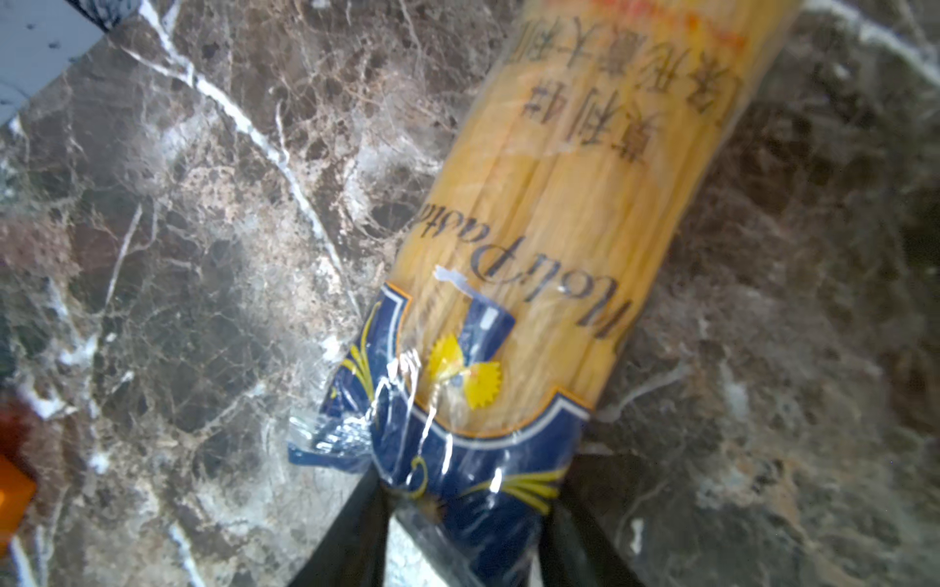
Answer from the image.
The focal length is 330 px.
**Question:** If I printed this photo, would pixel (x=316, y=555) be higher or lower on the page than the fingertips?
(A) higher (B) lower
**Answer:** (B) lower

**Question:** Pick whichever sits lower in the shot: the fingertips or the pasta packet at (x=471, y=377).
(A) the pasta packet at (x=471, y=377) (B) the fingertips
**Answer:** (B) the fingertips

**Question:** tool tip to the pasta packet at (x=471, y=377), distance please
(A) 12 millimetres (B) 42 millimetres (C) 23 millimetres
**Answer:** (B) 42 millimetres

